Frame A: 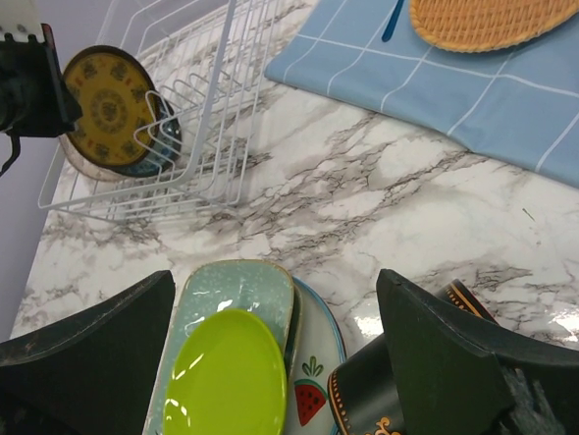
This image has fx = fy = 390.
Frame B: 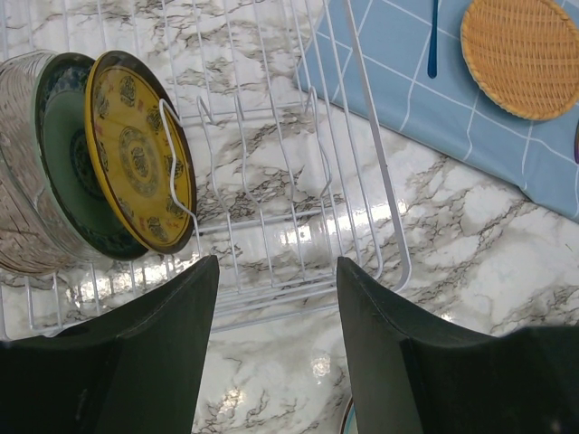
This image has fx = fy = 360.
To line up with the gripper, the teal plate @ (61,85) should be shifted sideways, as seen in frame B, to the right.
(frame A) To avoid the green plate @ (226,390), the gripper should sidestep right.
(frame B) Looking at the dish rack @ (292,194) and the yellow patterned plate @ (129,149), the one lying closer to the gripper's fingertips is the yellow patterned plate.
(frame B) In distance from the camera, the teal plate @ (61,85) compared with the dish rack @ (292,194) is closer.
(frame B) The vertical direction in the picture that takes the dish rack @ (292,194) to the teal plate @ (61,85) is up.
